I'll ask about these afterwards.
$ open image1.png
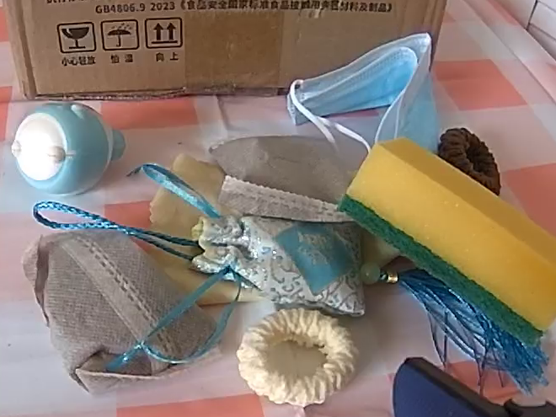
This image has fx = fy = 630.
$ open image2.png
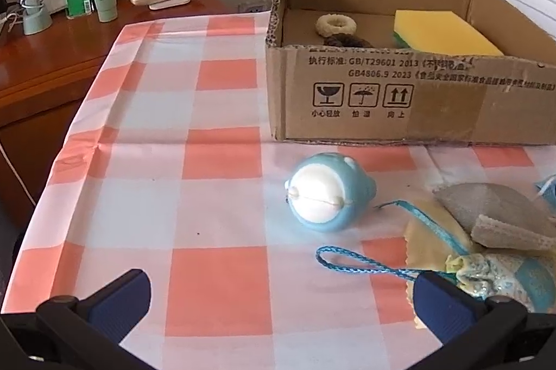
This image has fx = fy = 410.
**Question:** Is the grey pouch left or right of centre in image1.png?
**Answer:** left

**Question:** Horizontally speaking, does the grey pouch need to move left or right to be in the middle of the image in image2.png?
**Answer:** left

